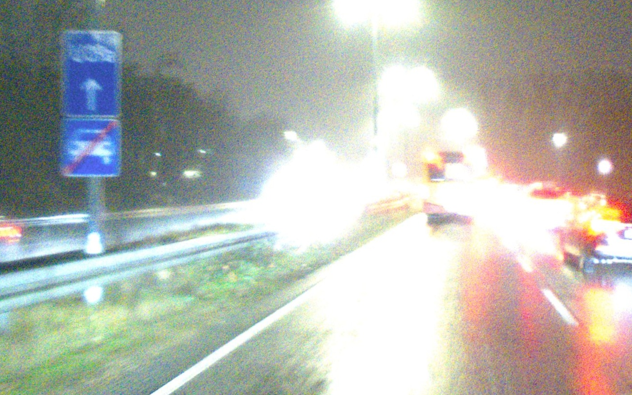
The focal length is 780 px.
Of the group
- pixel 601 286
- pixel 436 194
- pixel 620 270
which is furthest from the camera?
pixel 436 194

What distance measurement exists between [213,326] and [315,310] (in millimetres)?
1744

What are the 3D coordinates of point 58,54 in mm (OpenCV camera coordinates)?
(-2818, -1493, 8456)

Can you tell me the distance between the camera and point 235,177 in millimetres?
62496

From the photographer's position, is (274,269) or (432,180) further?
(432,180)

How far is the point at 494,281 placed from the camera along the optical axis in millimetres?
12881

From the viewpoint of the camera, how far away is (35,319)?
750cm

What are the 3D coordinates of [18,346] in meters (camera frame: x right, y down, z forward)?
(-2.43, 1.16, 6.37)

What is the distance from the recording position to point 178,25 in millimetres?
8529

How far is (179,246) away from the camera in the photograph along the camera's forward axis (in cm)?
1017

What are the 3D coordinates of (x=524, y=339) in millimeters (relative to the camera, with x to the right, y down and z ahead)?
(2148, 1391, 8182)

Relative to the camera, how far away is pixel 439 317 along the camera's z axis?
9.40 metres

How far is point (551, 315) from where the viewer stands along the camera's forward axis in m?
9.62

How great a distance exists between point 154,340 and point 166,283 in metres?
3.13

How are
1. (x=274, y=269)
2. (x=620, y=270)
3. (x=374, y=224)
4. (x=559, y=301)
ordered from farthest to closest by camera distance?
(x=374, y=224)
(x=620, y=270)
(x=274, y=269)
(x=559, y=301)

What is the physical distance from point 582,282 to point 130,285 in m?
7.68

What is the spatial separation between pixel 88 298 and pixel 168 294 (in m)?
1.40

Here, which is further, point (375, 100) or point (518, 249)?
point (375, 100)

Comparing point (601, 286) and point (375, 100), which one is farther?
point (375, 100)

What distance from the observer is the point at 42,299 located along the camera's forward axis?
22.7 ft

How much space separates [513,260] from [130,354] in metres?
12.0

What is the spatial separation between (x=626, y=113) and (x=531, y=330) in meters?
60.5

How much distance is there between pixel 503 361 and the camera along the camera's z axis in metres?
7.20
